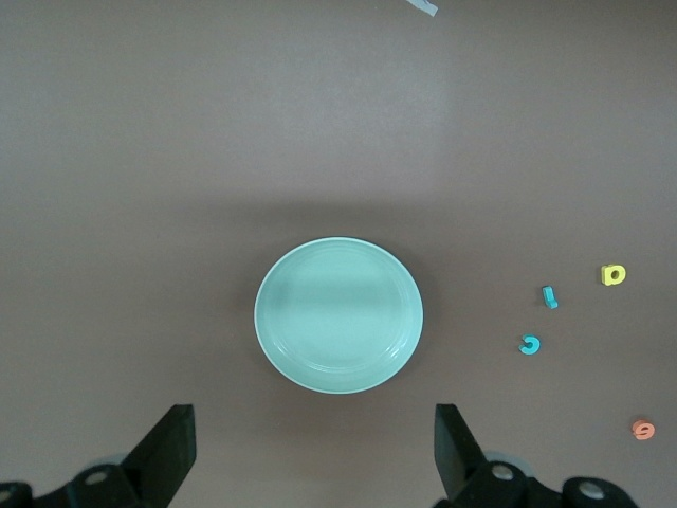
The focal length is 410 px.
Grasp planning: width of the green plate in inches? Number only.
7.7
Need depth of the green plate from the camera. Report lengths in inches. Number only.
19.5
